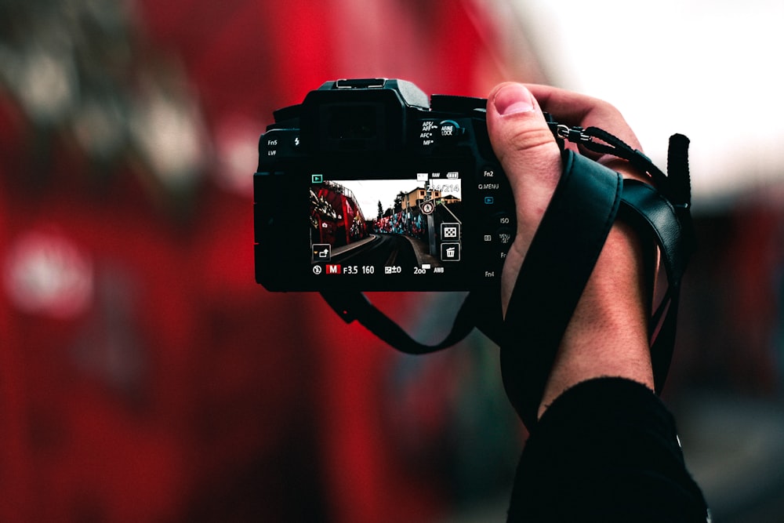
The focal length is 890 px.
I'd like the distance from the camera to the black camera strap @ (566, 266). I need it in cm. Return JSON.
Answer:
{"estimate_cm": 33.1}
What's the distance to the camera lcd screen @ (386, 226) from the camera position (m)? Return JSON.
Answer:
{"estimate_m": 0.369}
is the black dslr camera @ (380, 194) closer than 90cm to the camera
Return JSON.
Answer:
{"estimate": true}
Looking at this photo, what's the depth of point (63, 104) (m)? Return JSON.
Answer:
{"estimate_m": 0.466}
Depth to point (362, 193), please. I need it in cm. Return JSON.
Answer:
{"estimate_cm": 36.9}
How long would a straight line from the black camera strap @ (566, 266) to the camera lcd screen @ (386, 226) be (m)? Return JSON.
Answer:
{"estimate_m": 0.079}
